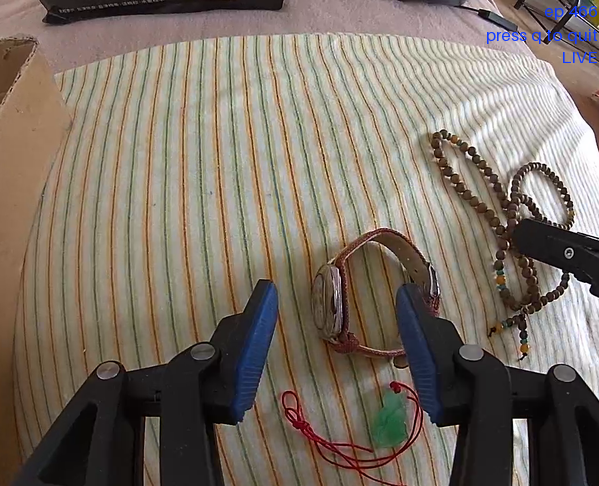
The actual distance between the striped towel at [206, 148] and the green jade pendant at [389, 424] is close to 6.5 inches.
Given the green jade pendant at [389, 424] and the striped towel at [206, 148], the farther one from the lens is the striped towel.
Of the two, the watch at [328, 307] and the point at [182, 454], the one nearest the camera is the point at [182, 454].
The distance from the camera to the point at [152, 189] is 6.0 inches.
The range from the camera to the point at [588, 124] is 34.4 inches.
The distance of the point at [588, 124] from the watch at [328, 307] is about 57.5 inches.
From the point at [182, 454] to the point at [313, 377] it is 3.7 inches.
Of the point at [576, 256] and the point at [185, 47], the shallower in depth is the point at [576, 256].
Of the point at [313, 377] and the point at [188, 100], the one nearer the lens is the point at [313, 377].
